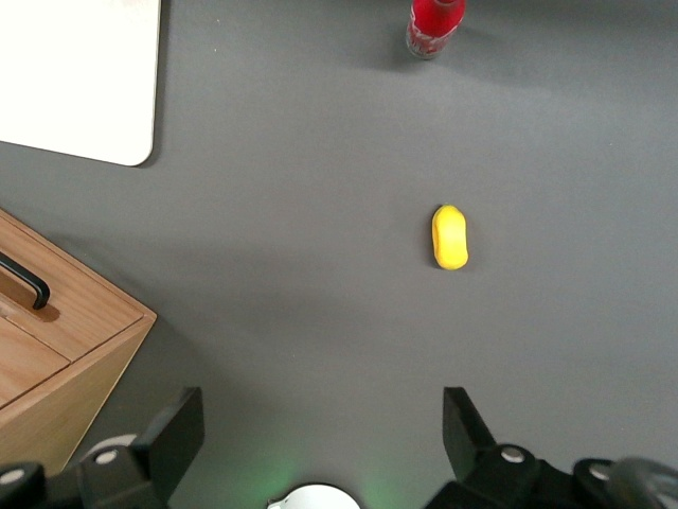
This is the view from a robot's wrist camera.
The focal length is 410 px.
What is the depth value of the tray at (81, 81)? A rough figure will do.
About 21 inches.

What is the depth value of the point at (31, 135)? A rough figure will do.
About 22 inches.

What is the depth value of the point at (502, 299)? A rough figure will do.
About 23 inches.

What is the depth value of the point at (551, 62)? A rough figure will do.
About 20 inches.

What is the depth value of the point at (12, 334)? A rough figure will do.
About 18 inches.

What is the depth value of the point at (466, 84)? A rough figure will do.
About 20 inches.

